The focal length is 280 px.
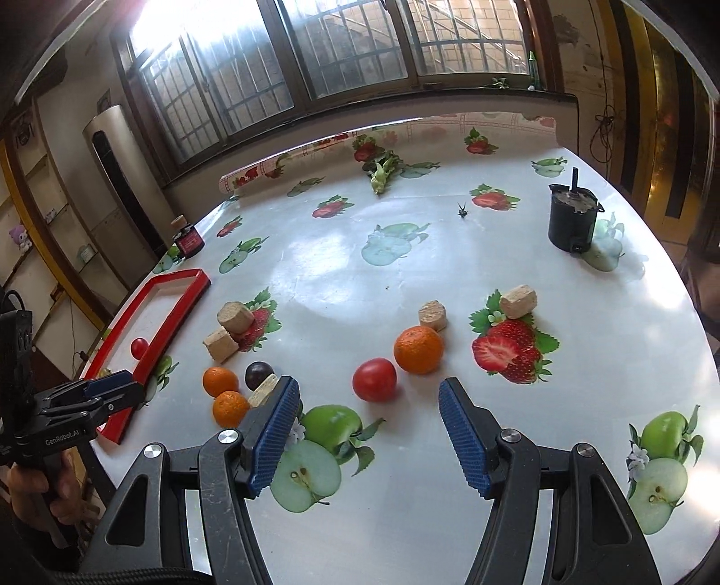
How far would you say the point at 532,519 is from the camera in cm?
4.1

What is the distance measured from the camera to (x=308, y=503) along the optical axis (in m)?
0.156

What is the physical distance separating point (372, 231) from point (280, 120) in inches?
58.80

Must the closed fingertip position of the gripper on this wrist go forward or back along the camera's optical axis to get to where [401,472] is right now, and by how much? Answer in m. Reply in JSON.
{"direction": "forward", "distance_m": 0.031}

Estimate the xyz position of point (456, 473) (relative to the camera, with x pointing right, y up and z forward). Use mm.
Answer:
(58, -105, 150)

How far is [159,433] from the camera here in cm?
22.1

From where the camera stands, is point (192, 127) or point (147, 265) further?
point (147, 265)

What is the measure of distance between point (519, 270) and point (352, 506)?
260mm

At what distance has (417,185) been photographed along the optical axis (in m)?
0.439

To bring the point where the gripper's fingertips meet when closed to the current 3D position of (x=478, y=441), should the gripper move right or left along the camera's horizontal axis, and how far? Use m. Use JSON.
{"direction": "right", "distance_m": 0.033}

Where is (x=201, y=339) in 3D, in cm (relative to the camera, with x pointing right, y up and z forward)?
(-21.1, -3.8, 30.7)

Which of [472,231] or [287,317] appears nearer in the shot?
[287,317]

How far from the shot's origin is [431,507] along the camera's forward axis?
5.45 inches

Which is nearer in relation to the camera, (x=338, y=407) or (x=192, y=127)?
(x=338, y=407)

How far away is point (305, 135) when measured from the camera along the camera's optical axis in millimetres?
1264

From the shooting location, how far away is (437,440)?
16.9cm

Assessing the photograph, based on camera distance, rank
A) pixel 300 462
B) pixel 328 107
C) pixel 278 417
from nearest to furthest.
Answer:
pixel 278 417
pixel 300 462
pixel 328 107

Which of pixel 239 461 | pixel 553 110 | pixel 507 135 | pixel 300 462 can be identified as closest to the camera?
pixel 239 461

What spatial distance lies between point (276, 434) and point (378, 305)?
0.193 meters

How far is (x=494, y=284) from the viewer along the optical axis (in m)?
0.249

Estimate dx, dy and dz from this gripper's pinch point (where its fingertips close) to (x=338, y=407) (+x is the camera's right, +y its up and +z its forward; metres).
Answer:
(-0.024, -0.039, 0.078)

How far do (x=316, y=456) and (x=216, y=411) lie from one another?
92mm

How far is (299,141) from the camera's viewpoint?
129.7cm

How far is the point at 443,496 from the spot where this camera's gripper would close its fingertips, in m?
0.094

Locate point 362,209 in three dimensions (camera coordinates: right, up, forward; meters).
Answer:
(-0.008, 0.160, 0.422)

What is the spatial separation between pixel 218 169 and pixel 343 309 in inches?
72.97

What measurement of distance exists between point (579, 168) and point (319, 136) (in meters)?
1.310
